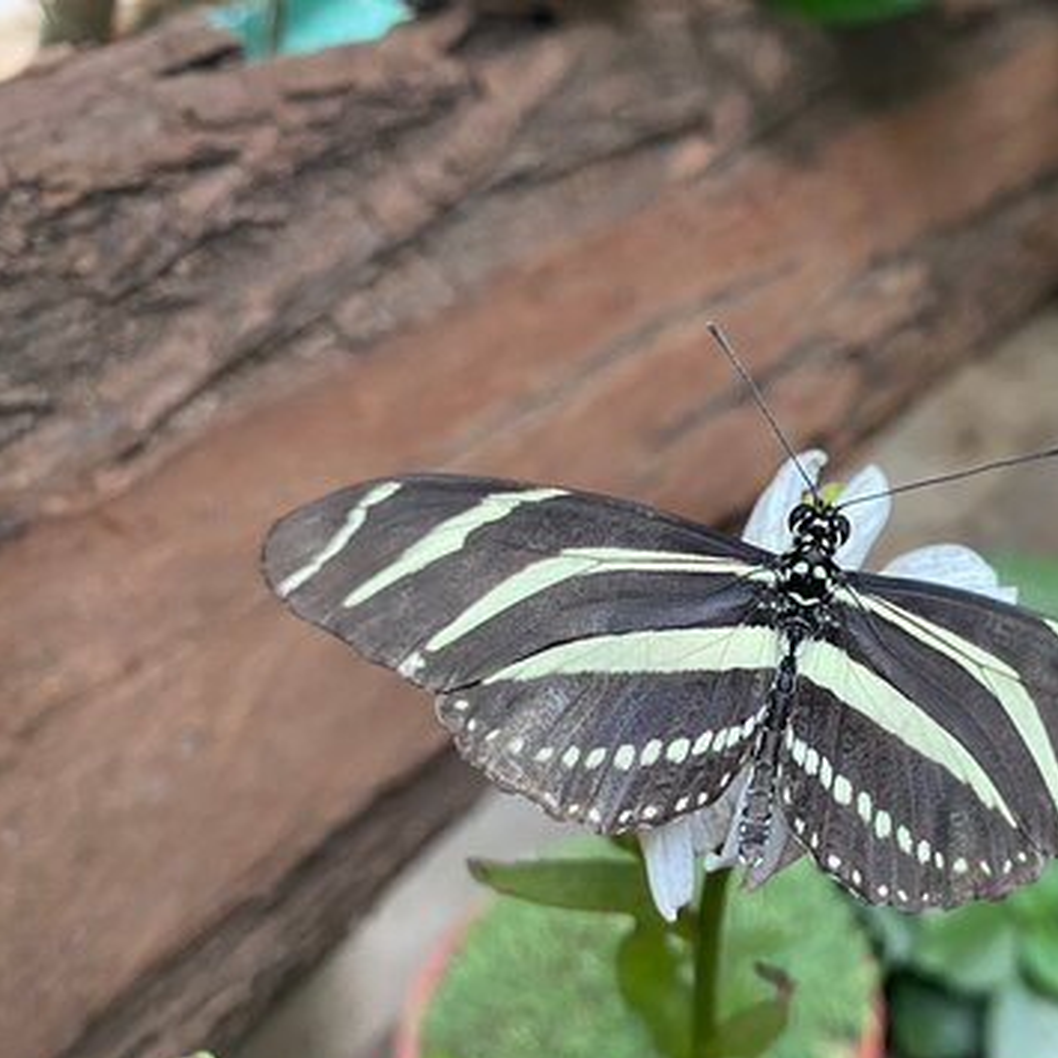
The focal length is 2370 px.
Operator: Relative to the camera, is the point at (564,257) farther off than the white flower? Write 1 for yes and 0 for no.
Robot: 1
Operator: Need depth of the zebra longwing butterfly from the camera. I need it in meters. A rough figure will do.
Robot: 0.19
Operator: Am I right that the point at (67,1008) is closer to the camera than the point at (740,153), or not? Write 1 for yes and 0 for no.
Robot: 1
